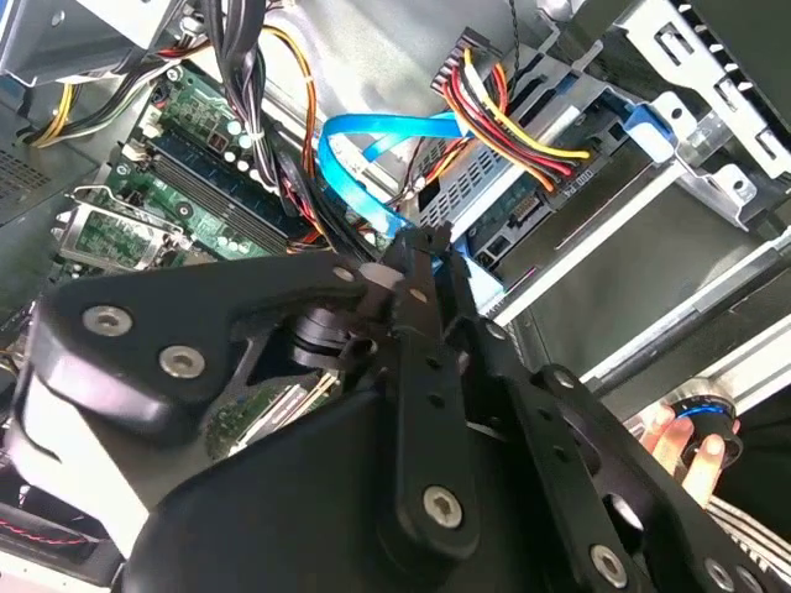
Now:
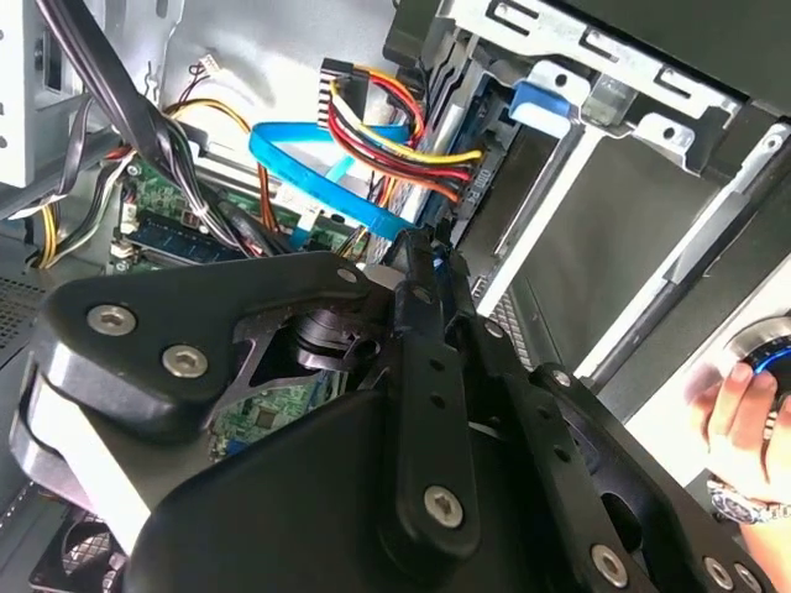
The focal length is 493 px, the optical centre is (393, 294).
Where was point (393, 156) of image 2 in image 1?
[505, 133]
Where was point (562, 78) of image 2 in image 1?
[678, 112]
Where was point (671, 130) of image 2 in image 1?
[740, 183]
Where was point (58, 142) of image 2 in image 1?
hidden
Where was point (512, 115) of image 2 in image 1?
[627, 130]
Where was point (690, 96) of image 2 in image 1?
[775, 158]
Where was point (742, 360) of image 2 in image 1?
[666, 408]
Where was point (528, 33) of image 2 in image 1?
[679, 64]
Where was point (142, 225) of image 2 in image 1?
[166, 134]
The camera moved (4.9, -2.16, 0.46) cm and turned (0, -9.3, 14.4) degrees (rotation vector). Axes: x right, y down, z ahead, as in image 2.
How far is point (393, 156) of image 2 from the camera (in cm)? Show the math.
Match in image 1: (505, 133)
Lens distortion: small
Corrected for the turn = (505, 133) rotated by (0, 9.3, -14.4) degrees = (546, 92)
Parallax in x = 546 - 393 = 153 px
Pixels from centre = 546 - 393 = 153 px
Depth = (focal length * move right - pixels from centre * move ahead) / parallax = (493 * 4.9 - 153 * 0.46) / 153 = (2415.7 - 70.38) / 153 = 2345.32 / 153 = 15.3 cm
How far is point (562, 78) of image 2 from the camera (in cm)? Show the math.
Match in image 1: (678, 112)
Lens distortion: small
Corrected for the turn = (678, 112) rotated by (0, 9.3, -14.4) degrees = (732, 9)
Parallax in x = 732 - 562 = 170 px
Pixels from centre = 732 - 393 = 339 px
Depth = (focal length * move right - pixels from centre * move ahead) / parallax = (493 * 4.9 - 339 * 0.46) / 170 = (2415.7 - 155.94) / 170 = 2259.76 / 170 = 13.3 cm
